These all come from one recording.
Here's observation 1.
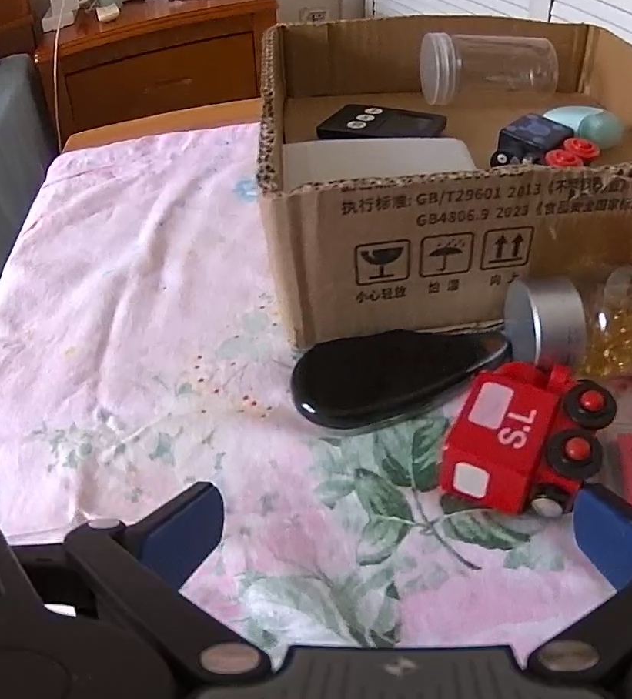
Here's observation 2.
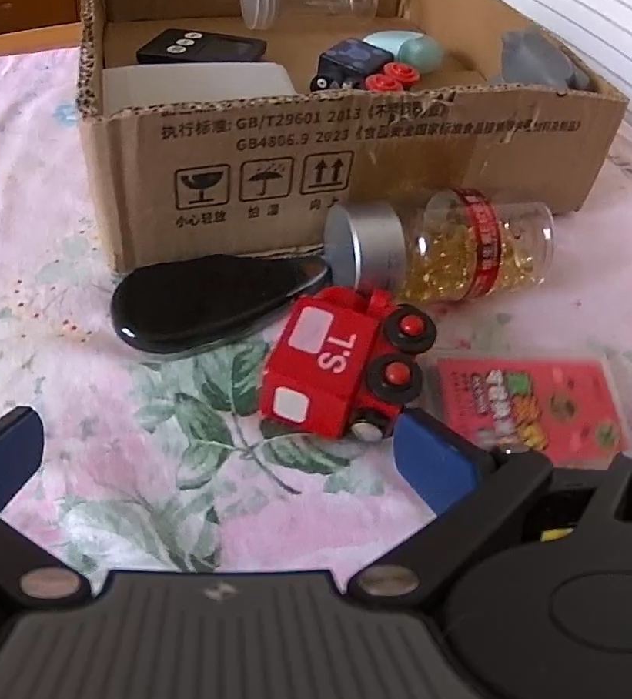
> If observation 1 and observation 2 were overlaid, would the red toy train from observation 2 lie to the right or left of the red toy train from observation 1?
left
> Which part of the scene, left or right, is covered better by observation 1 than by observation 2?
left
